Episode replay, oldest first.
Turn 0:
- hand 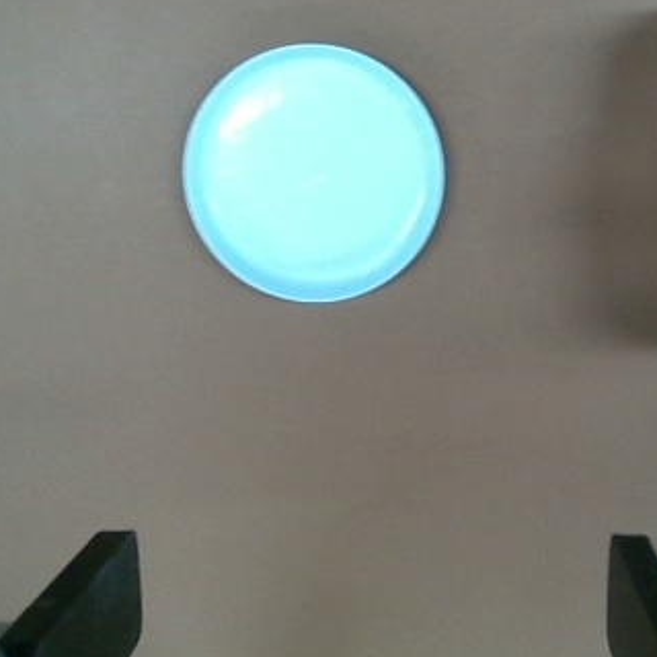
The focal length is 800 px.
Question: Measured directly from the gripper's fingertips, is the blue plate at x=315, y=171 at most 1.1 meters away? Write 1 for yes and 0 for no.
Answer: 1

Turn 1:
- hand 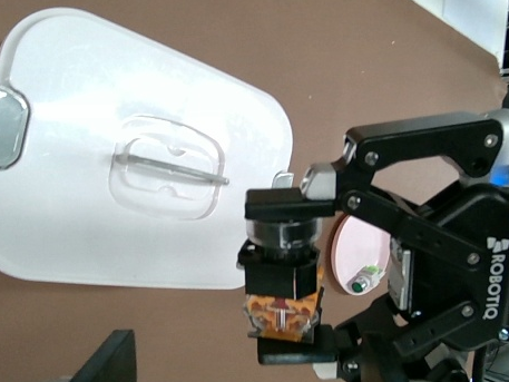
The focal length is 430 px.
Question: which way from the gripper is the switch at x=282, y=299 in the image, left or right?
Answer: right

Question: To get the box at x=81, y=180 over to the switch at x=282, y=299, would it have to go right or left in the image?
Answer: right

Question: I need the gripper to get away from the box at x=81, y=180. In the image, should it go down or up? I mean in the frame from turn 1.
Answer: down

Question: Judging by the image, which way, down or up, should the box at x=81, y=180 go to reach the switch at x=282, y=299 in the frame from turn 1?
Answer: down

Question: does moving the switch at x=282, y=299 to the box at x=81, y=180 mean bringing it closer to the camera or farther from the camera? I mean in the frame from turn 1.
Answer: farther

